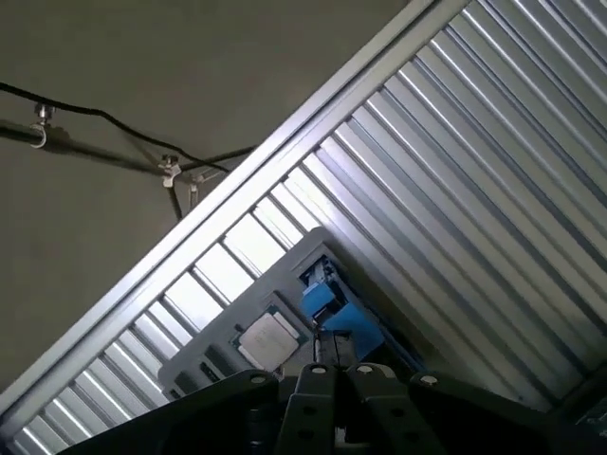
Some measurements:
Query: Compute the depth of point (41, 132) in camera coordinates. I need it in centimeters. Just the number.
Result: 41.5
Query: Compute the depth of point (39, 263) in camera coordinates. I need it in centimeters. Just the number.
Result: 114.6
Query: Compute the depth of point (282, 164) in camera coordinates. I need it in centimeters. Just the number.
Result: 33.8
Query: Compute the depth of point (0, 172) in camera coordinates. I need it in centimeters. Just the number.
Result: 113.3
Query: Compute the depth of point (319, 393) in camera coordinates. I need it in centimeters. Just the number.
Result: 9.3
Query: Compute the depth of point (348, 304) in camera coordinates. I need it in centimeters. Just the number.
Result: 18.2
